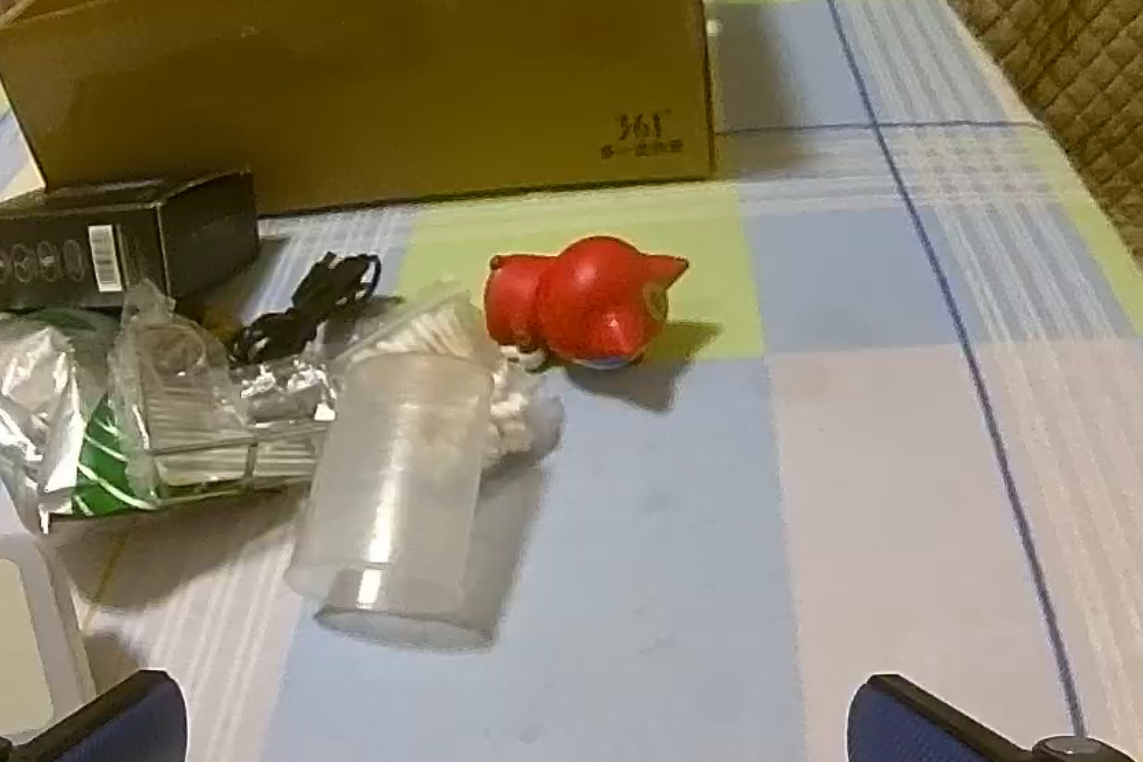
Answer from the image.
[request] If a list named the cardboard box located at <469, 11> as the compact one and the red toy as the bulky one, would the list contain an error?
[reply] Yes.
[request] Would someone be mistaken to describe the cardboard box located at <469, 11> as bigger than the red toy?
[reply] No.
